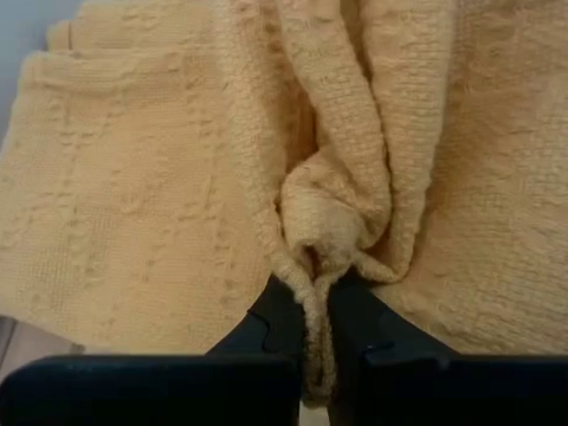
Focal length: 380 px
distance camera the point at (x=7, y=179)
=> 6.7 inches.
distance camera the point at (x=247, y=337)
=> About 2.5 inches from the camera.
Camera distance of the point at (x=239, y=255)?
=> 5.3 inches, roughly.
